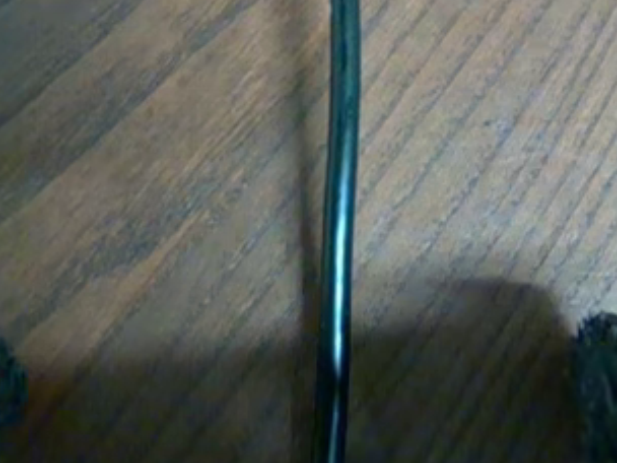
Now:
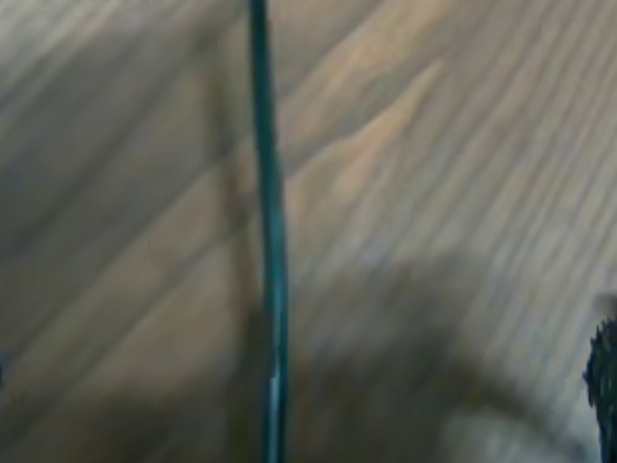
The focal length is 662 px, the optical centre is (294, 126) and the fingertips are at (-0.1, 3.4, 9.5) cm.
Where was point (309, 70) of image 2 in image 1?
out of view
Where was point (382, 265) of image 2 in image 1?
[445, 28]
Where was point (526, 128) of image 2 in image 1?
out of view
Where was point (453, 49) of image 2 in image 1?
out of view
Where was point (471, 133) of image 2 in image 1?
out of view
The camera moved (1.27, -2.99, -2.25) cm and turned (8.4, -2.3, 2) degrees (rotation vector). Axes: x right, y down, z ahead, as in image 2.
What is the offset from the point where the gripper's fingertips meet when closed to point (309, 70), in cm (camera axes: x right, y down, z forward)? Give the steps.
In image 1: out of view, so can't triangulate
Estimated depth ~ 16.4 cm
Right of the camera = (x - centre x) * depth / focal length = (309 - 294) * 16.4 / 662 = 0.4 cm
Down from the camera = (y - centre y) * depth / focal length = (70 - 126) * 16.4 / 662 = -1.4 cm
From the fingertips = (right, down, depth) - fingertips = (0.4, -1.4, 16.4) - (-0.1, 3.4, 9.5) = (0.5, -4.8, 6.9) cm
Between the fingers? no
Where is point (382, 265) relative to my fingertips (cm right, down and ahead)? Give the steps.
In image 1: (445, 28)
Lens distortion: small
With the camera's turn undone = (445, 28) rotated by (-8.4, 2.3, -2) degrees = (470, 120)
Parallax in y = 120 - 265 = -145 px
Pixels from centre = 120 - 126 = -6 px
Depth = (focal length * move down - pixels from centre * move ahead) / parallax = (662 * (-2.99) - (-6) * (-2.25)) / (-145) = (-1979.38 - 13.5) / (-145) = -1992.88 / (-145) = 13.7 cm
Right of the camera = (x - centre x) * depth / focal length = (382 - 294) * 13.7 / 662 = 1.8 cm
Down from the camera = (y - centre y) * depth / focal length = (265 - 126) * 13.7 / 662 = 2.9 cm
From the fingertips = (right, down, depth) - fingertips = (1.8, 2.9, 13.7) - (-0.1, 3.4, 9.5) = (1.9, -0.5, 4.2) cm
Between the fingers? no
